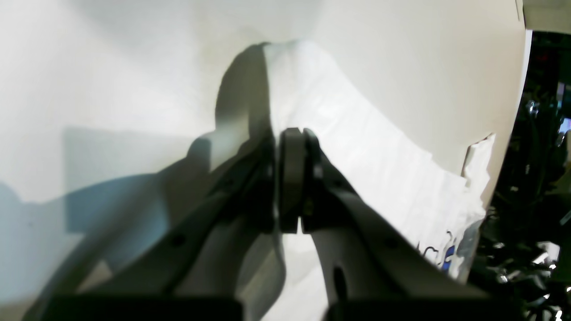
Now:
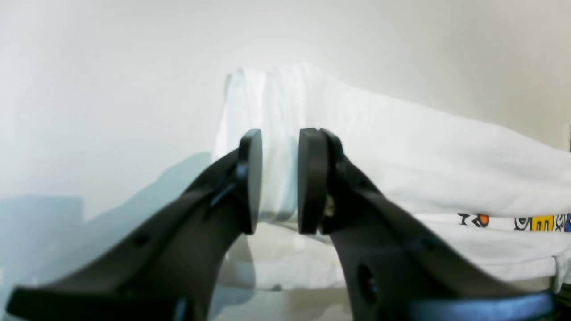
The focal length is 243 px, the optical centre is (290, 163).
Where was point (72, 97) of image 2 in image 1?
out of view
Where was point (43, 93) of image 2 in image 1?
out of view
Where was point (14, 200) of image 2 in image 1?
out of view
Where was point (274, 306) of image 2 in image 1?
out of view
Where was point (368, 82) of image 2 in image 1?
out of view
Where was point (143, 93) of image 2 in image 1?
out of view
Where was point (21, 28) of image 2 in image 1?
out of view
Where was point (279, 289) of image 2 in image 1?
out of view
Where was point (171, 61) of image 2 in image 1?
out of view
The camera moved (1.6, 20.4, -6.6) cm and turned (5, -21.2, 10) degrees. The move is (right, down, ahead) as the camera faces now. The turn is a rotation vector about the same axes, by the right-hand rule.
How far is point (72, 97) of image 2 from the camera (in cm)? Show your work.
In image 1: out of view, so can't triangulate
Depth ≈ 13.0 cm
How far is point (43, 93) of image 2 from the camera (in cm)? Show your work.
In image 1: out of view, so can't triangulate
Depth ≈ 12.6 cm
